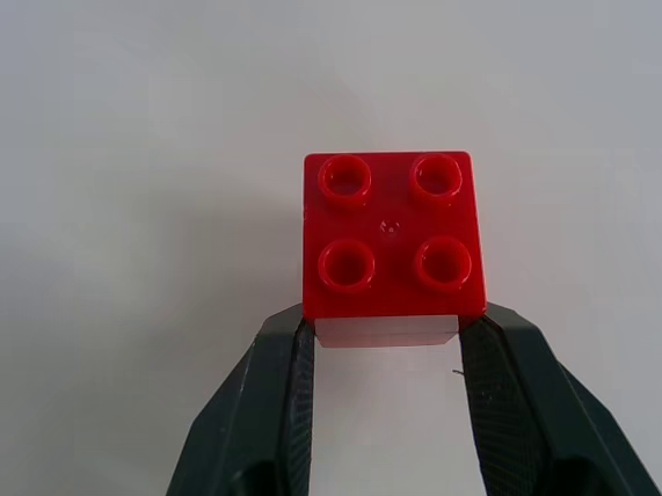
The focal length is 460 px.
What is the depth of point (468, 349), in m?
0.093
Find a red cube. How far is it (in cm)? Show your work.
Pixel: (392, 249)
Edges: (304, 250), (479, 246)
Size in pixels = √((479 − 304)² + (250 − 246)²) = 175 px
True size ≈ 3.2 cm
Depth = focal length × true size ÷ size in pixels = 460 × 3.2 ÷ 175 = 8.4 cm
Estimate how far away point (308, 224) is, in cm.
8.6
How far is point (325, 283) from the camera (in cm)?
8.0
